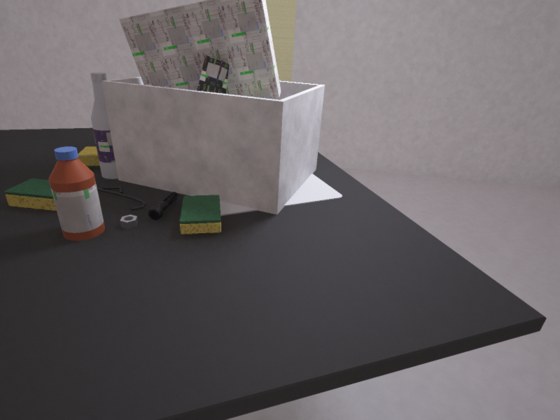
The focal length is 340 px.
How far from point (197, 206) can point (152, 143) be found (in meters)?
0.20

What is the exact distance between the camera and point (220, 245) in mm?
578

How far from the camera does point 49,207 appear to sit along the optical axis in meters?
0.65

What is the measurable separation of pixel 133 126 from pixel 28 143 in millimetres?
525

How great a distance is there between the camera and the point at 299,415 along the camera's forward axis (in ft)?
4.12

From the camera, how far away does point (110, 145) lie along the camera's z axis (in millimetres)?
778

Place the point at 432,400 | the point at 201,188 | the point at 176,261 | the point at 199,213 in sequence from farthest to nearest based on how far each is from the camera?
the point at 432,400, the point at 201,188, the point at 199,213, the point at 176,261

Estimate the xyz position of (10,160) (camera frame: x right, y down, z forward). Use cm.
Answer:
(-69.5, -12.7, 88.6)

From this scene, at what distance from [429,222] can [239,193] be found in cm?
235.3

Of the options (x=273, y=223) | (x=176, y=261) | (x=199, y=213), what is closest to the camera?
(x=176, y=261)

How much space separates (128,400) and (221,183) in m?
0.45

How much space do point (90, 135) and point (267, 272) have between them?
0.93m

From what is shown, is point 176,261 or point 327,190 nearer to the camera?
point 176,261

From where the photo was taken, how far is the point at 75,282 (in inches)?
18.72

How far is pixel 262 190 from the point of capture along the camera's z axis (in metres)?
0.68

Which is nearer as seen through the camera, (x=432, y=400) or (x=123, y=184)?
(x=123, y=184)

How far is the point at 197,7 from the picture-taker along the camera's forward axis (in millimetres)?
662

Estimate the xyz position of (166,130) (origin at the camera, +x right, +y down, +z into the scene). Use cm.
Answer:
(-23.3, -16.3, 70.2)

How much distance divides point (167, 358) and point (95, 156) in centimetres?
65.7

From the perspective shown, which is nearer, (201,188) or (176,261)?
(176,261)

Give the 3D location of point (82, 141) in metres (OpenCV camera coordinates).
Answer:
(-0.614, -0.212, 1.065)

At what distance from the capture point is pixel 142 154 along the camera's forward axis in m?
0.75

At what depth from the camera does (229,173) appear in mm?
691
